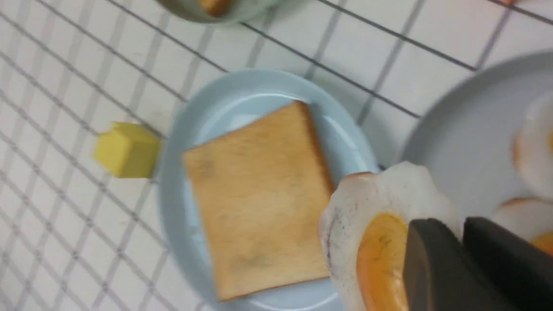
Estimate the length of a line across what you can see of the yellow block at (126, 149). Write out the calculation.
Actual size: about 4.6 cm
Edge pixels: (120, 177), (133, 123)
Size in the image = sqrt((133 - 120)^2 + (177 - 123)^2) = 56 px
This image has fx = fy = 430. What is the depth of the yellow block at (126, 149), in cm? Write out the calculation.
Distance = focal length * actual size / size in the image = 430 * 4.6 / 56 = 35.3 cm
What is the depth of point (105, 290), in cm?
40.0
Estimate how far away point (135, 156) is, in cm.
35.7
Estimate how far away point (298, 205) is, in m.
0.285
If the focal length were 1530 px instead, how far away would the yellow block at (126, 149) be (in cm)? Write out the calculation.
Distance = focal length * actual size / size in the image = 1530 * 4.6 / 56 = 125.7 cm
